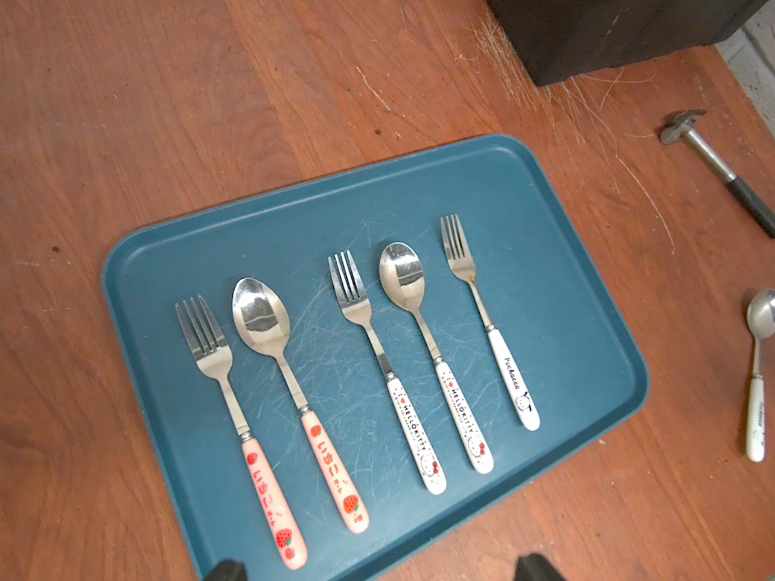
Q: Is the blue tray at [270, 236] located at the right of the gripper, in this picture?
A) No
B) Yes
A: A)
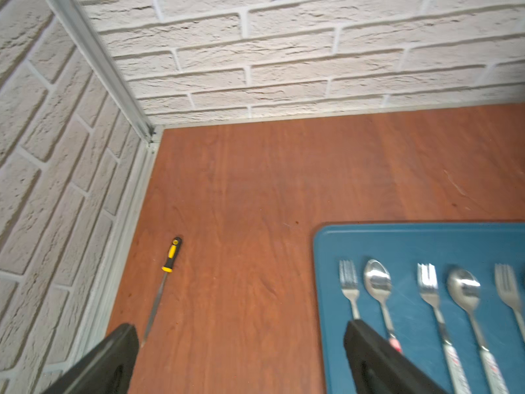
Q: Is the spoon at [377, 282] located at the right of the gripper, in this picture?
A) No
B) Yes
A: B)
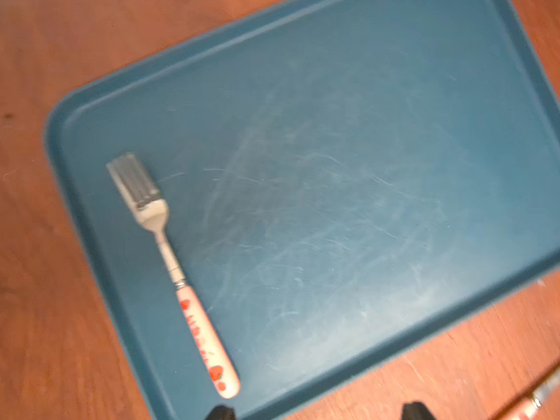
Q: Is the blue tray at [352, 141] located at the right of the gripper, in this picture?
A) No
B) Yes
A: B)
